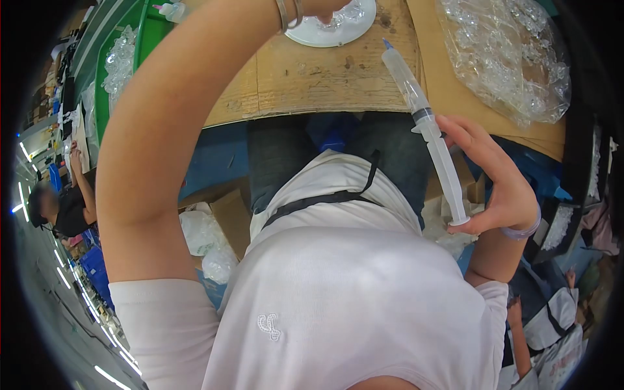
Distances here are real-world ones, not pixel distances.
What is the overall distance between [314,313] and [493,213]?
17.4 centimetres

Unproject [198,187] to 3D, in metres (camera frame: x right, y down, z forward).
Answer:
(-0.866, -0.069, 1.233)

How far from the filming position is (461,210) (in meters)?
0.149

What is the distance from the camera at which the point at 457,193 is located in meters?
0.149

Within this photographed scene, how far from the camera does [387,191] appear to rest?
1.074ft

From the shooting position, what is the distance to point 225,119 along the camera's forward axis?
0.262 metres

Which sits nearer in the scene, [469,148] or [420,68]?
[469,148]

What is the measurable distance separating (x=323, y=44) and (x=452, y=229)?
0.258 m

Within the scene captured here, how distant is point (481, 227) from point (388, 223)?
0.424ft

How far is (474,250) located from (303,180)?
12.60 inches

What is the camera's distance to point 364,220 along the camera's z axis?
0.249m

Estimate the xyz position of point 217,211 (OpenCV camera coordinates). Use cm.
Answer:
(-46.0, 6.6, 81.6)

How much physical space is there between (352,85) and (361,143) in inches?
7.72

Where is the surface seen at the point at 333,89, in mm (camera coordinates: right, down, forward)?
(16, -136, 229)

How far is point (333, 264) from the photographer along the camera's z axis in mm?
146

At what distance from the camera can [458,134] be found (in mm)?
131

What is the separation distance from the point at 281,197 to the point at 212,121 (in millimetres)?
171

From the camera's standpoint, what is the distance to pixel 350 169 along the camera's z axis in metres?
0.331

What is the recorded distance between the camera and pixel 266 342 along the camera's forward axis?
112mm
